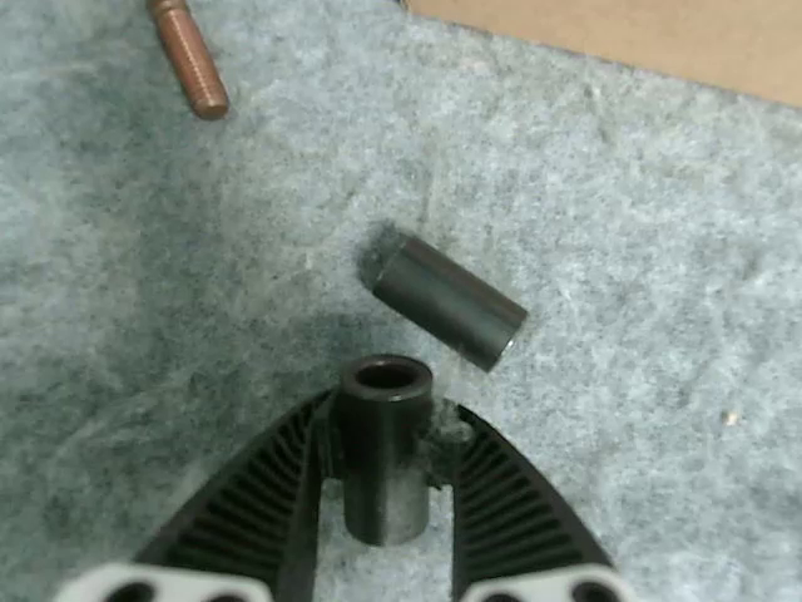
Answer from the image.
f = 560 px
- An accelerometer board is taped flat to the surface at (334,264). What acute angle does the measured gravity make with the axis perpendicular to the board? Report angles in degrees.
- 0°.
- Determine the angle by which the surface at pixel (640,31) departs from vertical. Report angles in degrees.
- 3°.
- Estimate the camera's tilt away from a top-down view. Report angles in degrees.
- 15°.
